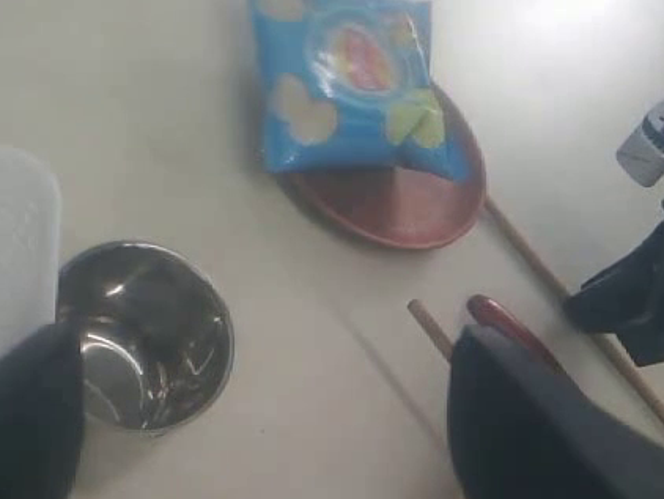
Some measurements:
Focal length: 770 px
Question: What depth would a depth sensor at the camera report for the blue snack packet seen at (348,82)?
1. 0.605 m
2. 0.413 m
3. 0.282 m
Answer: 2

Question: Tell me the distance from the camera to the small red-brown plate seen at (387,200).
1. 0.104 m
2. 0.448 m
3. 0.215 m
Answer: 2

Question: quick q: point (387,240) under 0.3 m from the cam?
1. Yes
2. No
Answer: 2

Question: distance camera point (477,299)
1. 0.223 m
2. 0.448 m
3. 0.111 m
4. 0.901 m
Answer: 2

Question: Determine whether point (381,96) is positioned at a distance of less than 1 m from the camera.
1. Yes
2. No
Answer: 1

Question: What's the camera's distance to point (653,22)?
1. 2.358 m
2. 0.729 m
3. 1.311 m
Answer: 2

